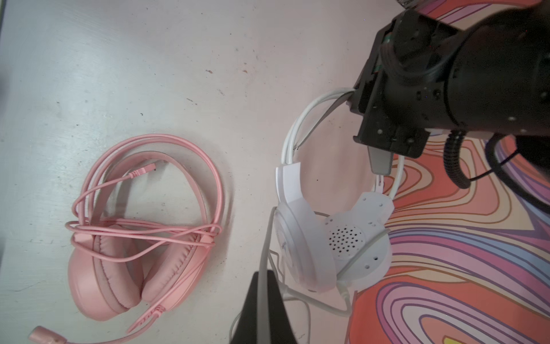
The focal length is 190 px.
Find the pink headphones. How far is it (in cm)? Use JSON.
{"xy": [109, 285], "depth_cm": 21.0}
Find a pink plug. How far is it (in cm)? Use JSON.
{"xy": [149, 167], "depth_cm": 27.8}
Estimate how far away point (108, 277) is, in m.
0.21
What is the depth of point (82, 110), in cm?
26.2
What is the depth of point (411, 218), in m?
0.47
